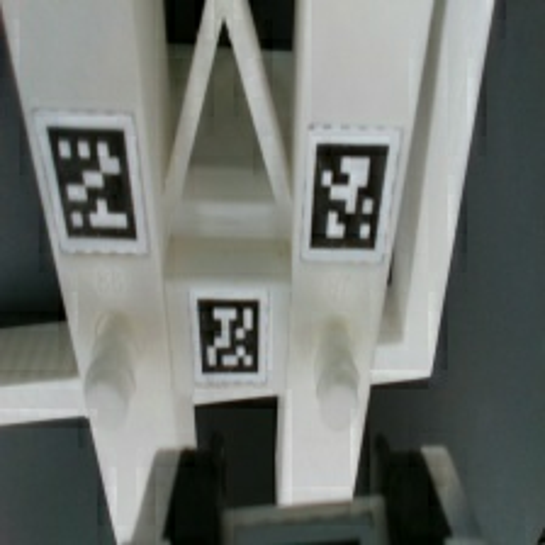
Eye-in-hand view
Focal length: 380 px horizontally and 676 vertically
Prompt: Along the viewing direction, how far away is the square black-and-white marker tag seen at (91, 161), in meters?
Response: 0.105 m

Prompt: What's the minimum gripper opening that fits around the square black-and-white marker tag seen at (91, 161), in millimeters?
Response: 25 mm

